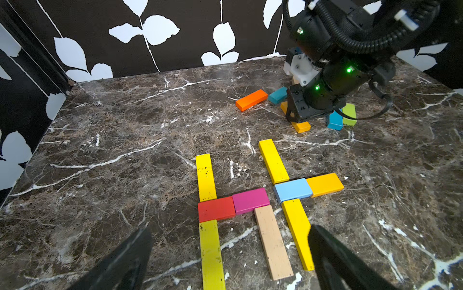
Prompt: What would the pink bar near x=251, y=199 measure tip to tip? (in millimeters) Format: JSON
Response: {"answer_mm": 59}

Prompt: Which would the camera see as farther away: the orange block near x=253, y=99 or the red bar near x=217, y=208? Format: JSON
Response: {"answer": "orange block"}

